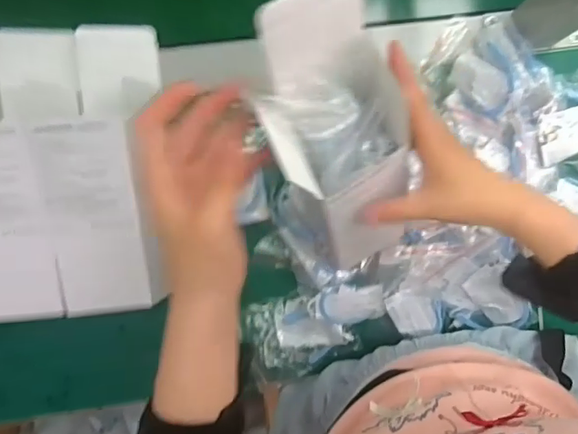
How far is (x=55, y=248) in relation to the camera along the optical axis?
476mm

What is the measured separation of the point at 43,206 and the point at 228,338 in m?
0.23

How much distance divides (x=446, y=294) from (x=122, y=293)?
30.1cm

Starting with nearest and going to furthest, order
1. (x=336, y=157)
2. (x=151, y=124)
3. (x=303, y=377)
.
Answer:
1. (x=151, y=124)
2. (x=336, y=157)
3. (x=303, y=377)

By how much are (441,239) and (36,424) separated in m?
1.07

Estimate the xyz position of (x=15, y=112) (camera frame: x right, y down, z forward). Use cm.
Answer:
(-24.5, -9.6, 53.3)

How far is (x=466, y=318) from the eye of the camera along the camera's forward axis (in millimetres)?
479

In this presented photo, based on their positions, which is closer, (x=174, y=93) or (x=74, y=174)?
(x=174, y=93)

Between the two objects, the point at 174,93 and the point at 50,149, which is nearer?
the point at 174,93

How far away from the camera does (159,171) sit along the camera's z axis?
1.013 ft

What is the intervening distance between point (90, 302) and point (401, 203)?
0.957 ft

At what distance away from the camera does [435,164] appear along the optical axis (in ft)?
1.08

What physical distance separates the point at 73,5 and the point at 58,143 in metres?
0.49

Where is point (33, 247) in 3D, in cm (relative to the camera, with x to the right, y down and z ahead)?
(-20.7, 2.7, 47.4)

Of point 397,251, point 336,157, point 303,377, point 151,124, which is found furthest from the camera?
point 303,377

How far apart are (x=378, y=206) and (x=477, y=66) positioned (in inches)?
7.48

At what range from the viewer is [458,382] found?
1.044 ft

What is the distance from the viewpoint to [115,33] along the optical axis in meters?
0.50

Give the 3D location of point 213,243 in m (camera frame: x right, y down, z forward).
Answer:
(-0.039, 0.016, 0.304)

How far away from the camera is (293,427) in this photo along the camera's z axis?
1.462 feet

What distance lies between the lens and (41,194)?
47.0 cm

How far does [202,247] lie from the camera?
11.86 inches

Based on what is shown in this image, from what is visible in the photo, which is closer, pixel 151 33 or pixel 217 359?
pixel 217 359
